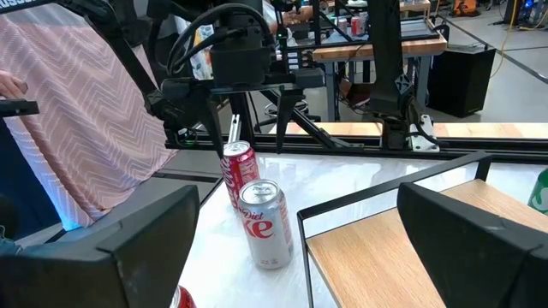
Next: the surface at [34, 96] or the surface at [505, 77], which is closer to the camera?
The surface at [34, 96]
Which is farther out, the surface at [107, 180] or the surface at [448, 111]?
The surface at [448, 111]
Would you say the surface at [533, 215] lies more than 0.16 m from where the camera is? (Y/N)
Y
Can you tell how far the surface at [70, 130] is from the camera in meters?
1.79 m
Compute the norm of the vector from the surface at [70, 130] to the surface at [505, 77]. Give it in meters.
4.11 m
